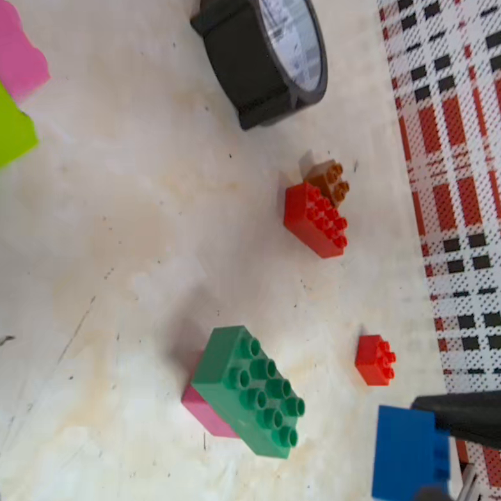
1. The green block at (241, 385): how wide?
35 mm
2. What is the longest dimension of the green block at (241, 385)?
68 mm
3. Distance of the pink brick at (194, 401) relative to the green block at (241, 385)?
33 mm
